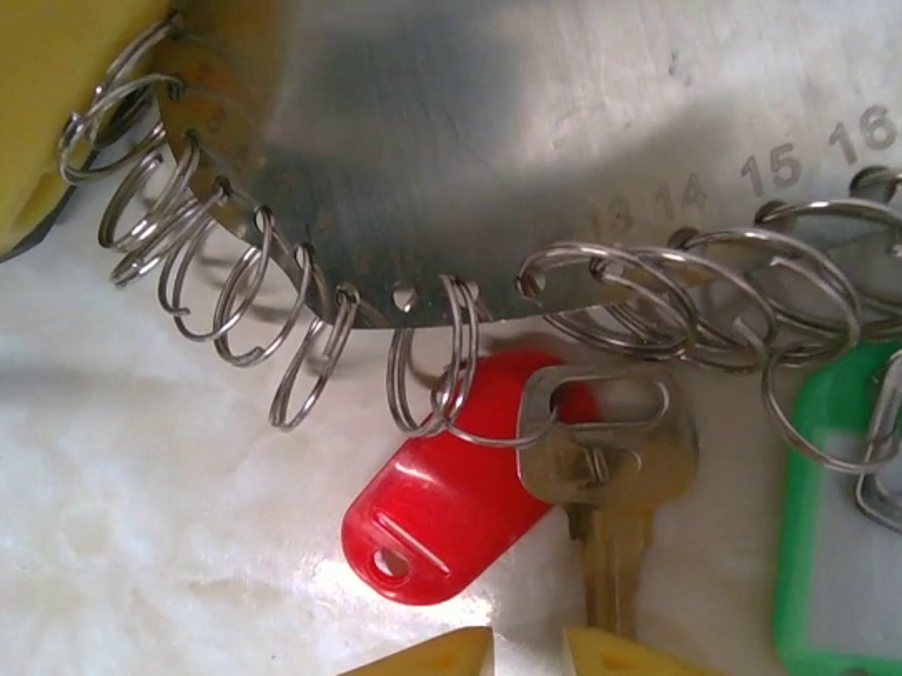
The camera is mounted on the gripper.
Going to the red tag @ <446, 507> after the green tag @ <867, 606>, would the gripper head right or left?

Left.

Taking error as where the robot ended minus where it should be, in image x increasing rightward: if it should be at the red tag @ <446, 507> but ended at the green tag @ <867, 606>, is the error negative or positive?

Positive.

